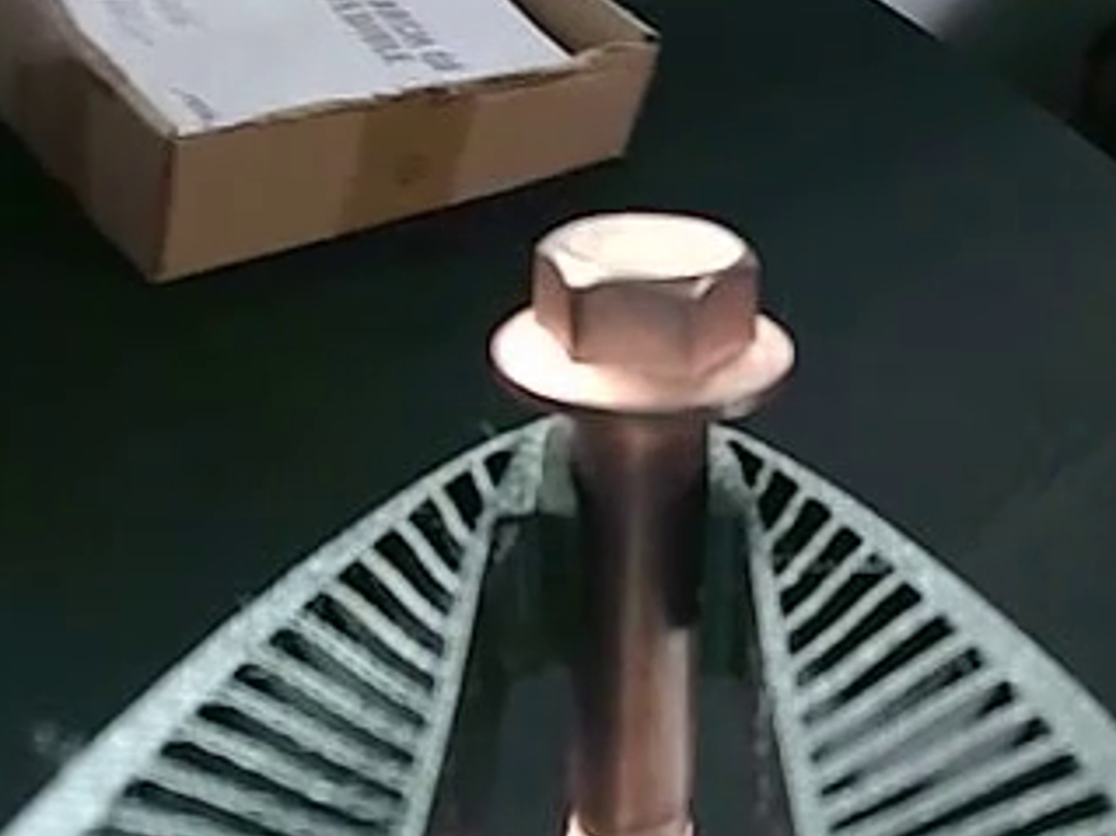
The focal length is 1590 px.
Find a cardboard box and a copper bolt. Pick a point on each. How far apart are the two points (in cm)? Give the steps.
Cardboard box: pixel (183, 201), depth ≈ 45.9 cm
Copper bolt: pixel (641, 341), depth ≈ 11.9 cm
Difference in the image plane ≈ 15.7 cm
Depth difference = 45.9 − 11.9 = 34.0 cm
Distance = √(difference in the image plane² + depth difference²) = √(15.7² + 34.0²) = 37.4 cm
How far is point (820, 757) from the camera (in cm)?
9.0
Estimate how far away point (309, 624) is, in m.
0.10
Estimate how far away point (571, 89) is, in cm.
57.6
